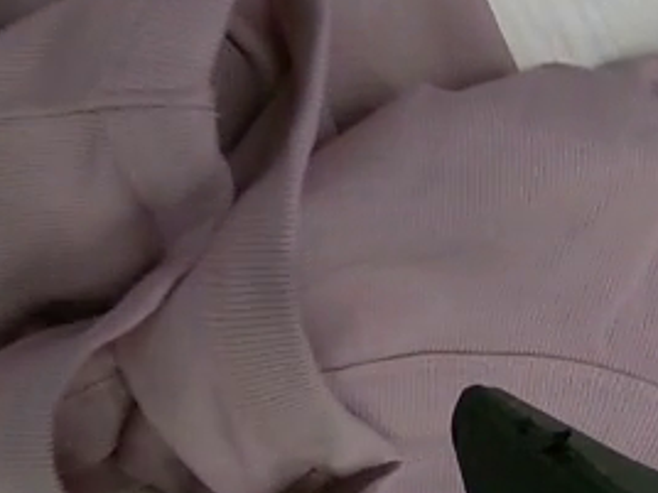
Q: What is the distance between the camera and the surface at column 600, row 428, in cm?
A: 27.4 centimetres
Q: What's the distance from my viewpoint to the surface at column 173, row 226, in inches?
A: 9.0 inches
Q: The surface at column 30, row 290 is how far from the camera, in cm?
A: 23.0 centimetres
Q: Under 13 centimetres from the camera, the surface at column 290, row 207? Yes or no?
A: no
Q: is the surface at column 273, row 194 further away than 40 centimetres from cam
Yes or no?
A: no
